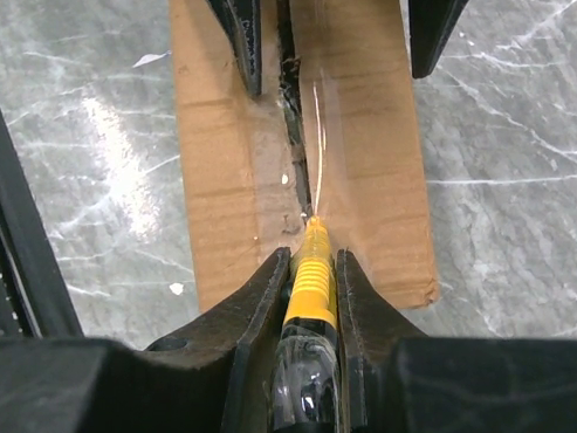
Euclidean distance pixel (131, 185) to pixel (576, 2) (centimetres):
40.2
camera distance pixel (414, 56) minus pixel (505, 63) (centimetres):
-13.2
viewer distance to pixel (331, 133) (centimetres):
21.8
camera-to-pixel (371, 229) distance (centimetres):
21.3
